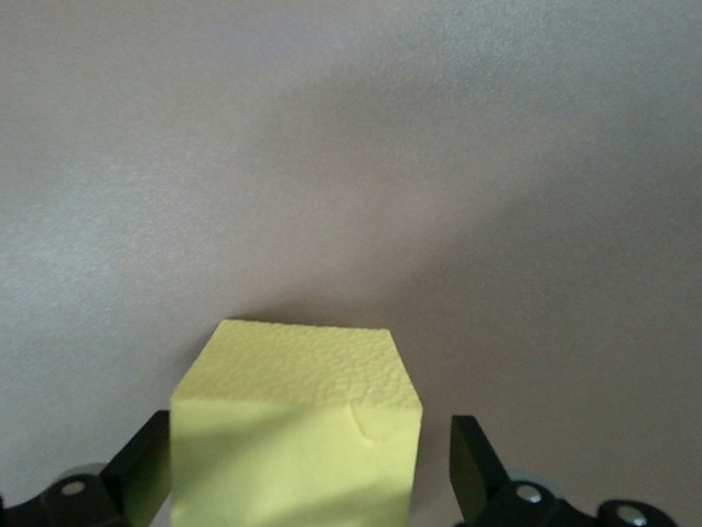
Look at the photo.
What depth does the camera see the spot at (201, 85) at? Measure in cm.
~14.9 cm
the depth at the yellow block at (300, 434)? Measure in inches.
~4.4 in
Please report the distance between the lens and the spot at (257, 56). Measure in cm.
~14.9 cm
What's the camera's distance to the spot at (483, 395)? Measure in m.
~0.177 m
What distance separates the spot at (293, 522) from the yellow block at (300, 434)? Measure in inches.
~1.0 in
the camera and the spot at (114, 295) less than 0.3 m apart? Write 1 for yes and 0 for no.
1
